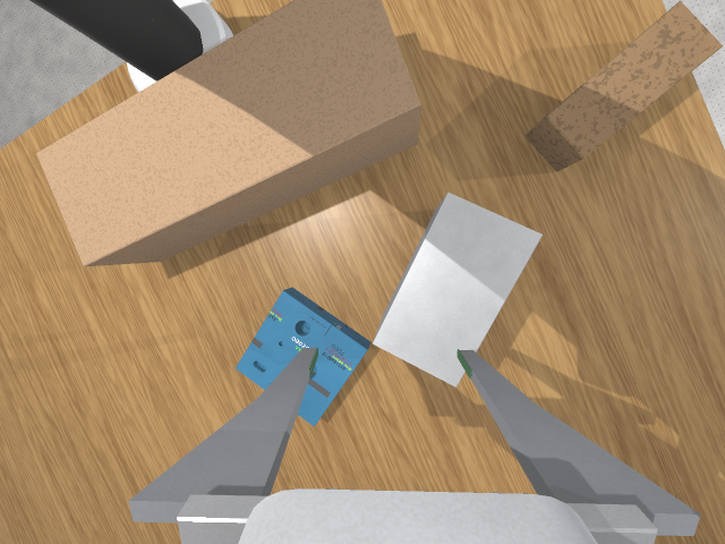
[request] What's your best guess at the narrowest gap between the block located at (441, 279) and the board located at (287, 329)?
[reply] ~26 mm
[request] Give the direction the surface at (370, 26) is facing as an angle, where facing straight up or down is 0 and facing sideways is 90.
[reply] ~0 deg
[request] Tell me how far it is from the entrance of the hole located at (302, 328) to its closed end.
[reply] ~10 mm
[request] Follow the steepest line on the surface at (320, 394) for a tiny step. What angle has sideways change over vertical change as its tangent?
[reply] ~90 deg
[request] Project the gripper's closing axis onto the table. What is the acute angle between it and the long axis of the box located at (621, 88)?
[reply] ~41 deg
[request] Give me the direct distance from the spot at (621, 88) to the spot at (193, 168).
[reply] ~264 mm
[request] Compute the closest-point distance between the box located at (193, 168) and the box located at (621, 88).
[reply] ~76 mm
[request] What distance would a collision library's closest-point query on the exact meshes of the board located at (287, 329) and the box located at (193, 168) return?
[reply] ~66 mm
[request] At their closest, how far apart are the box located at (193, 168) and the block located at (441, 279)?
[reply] ~51 mm
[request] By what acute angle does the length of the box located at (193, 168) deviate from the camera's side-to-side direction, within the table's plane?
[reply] ~22 deg
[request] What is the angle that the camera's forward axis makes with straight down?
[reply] ~10 deg
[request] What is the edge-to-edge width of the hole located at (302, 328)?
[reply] ~13 mm
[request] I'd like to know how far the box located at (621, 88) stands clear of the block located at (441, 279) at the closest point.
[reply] ~61 mm
